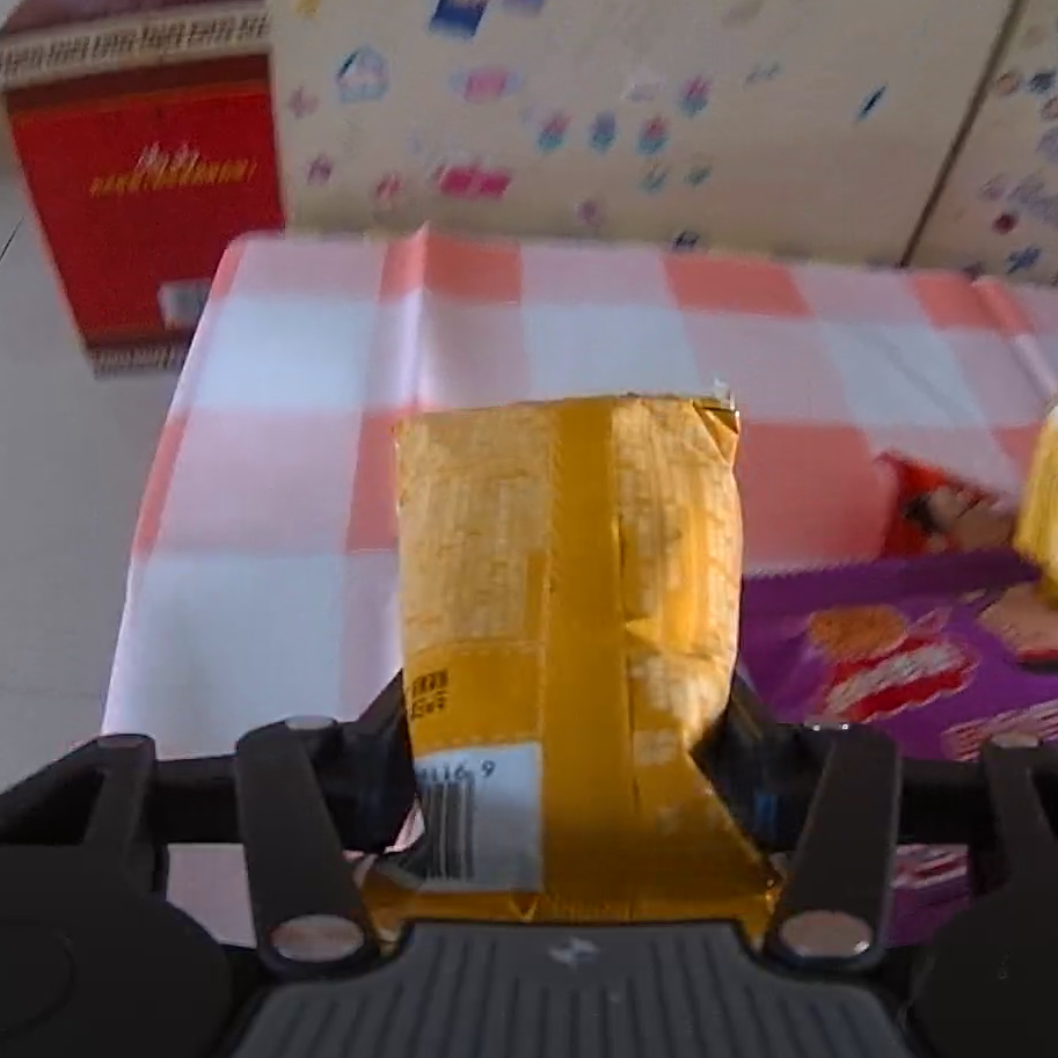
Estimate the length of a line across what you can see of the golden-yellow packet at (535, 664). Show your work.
True size ≈ 4.5 cm
Opposite edges: (403, 664), (732, 664)
Apparent size = 732 - 403 = 329 px
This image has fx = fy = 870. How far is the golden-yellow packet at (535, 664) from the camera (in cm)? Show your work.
Distance from the camera = focal length × true size / apparent size = 870 × 4.5 / 329 = 11.9 cm
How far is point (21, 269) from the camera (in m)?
0.666
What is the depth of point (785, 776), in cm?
10.0
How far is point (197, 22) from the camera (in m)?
0.402
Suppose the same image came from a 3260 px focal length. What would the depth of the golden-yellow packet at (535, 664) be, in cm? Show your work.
Distance from the camera = focal length × true size / apparent size = 3260 × 4.5 / 329 = 44.6 cm
